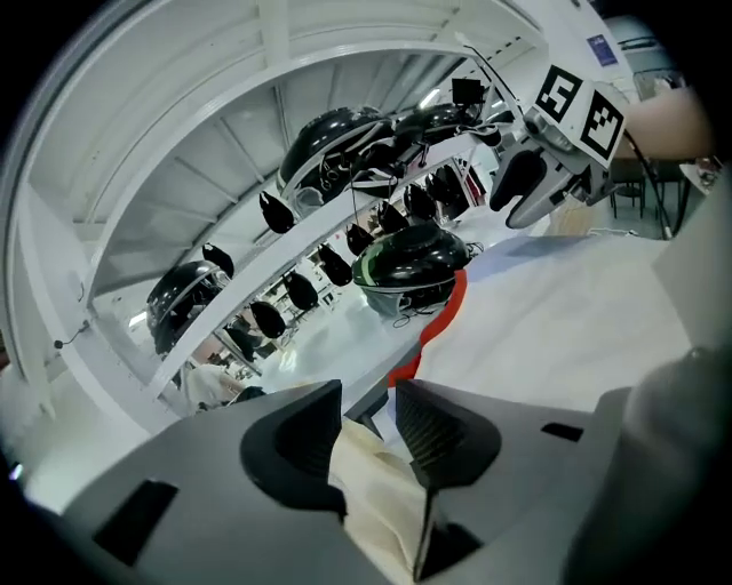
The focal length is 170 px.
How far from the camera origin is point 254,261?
0.336 m

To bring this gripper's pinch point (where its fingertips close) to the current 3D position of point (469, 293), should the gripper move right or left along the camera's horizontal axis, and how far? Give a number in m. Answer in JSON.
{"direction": "right", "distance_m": 0.137}

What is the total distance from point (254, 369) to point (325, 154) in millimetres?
1205

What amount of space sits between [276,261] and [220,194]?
0.644m

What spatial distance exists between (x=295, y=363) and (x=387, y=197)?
844 mm

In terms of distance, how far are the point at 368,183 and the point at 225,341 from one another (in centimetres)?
115.1

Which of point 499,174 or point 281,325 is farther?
point 281,325

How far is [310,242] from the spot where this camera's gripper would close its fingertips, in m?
0.329

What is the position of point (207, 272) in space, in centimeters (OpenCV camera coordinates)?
(-57.7, -8.3, 50.2)

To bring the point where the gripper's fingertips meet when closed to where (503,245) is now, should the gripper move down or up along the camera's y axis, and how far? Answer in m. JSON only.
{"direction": "up", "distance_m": 0.141}

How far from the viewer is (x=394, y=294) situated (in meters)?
0.571

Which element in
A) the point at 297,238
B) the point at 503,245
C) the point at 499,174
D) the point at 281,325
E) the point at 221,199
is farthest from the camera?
the point at 281,325

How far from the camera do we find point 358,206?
0.365 m

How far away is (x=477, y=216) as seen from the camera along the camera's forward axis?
92.1cm

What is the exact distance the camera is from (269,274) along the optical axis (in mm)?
353

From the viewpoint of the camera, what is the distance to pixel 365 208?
390mm

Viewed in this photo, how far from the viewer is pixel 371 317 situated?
74.1cm

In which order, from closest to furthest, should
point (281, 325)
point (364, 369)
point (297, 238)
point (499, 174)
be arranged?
point (499, 174), point (297, 238), point (364, 369), point (281, 325)

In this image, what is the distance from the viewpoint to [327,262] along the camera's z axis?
0.980 meters

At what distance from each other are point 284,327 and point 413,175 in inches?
38.82

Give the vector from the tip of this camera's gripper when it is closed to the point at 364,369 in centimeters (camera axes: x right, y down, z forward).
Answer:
(-1.0, 18.2, 40.7)

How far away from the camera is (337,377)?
0.554 m

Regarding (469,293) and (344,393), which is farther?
(344,393)

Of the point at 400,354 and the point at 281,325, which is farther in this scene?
the point at 281,325

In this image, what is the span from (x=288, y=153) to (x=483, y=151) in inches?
191.05

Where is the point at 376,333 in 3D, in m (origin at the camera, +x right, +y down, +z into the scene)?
(0.044, 0.142, 0.629)

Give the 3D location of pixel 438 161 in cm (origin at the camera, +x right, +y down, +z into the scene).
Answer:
(20.4, -37.2, 38.9)
